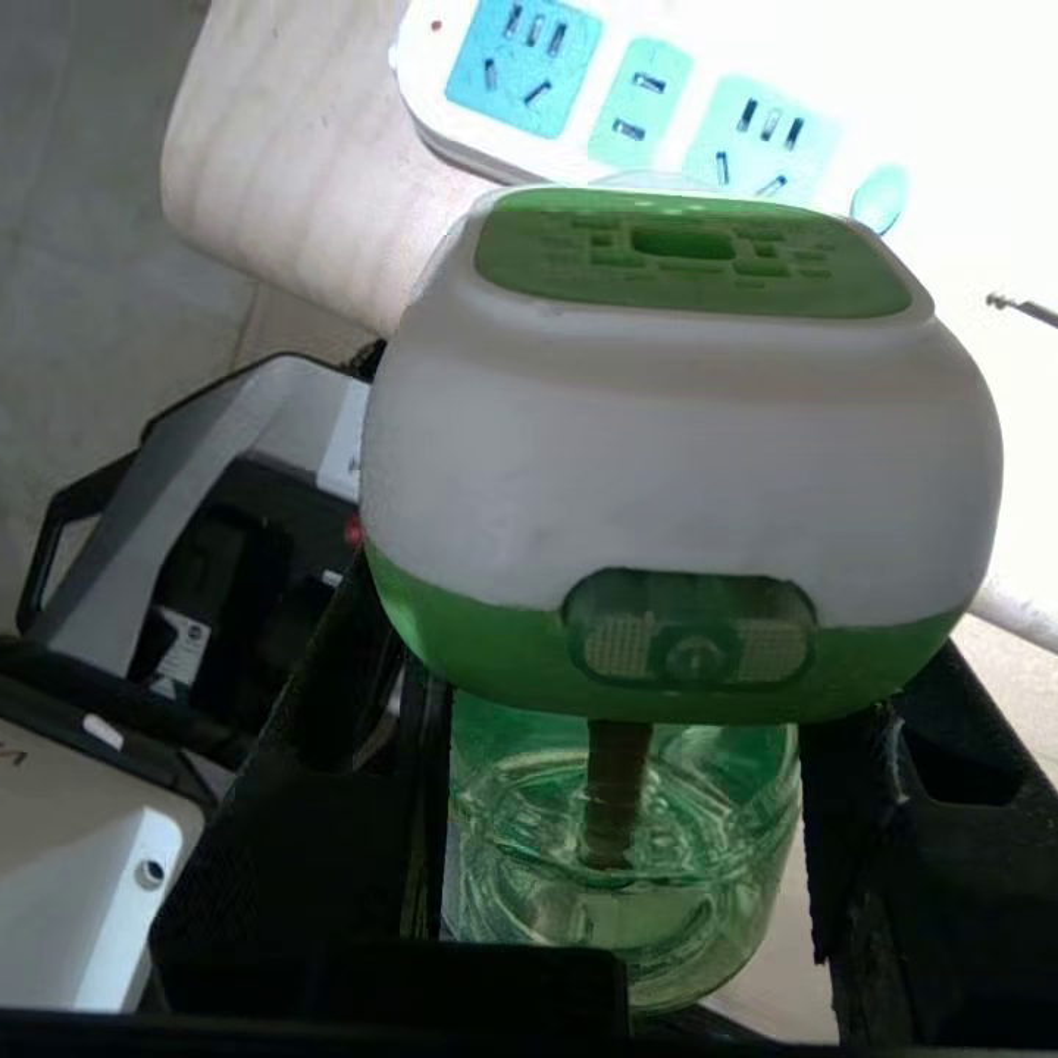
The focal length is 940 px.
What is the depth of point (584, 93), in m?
0.24
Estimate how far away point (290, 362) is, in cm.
82.7
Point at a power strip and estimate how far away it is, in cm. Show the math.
Location: (589, 90)
Edges: (392, 62), (861, 125)
Span in the image = √((861 - 392)² + (125 - 62)²) = 473 px
Actual span ≈ 12.3 cm
Distance = focal length × actual span / span in the image = 940 × 12.3 / 473 = 24.4 cm
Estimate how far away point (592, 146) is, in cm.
24.4
